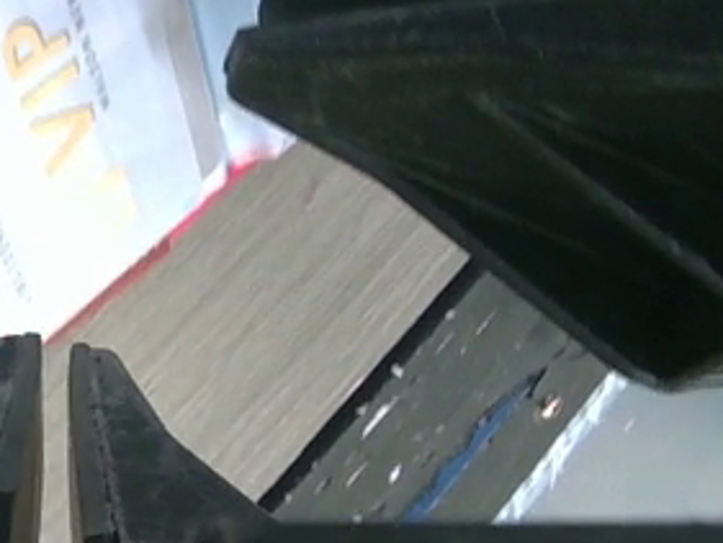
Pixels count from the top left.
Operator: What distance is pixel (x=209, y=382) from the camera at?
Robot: approx. 0.244m
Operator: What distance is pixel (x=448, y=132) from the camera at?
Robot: approx. 0.166m
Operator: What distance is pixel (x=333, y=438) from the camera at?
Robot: approx. 0.300m
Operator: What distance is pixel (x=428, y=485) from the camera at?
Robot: approx. 0.351m
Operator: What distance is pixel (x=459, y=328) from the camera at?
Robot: approx. 0.327m
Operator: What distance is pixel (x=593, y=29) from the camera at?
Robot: approx. 0.146m
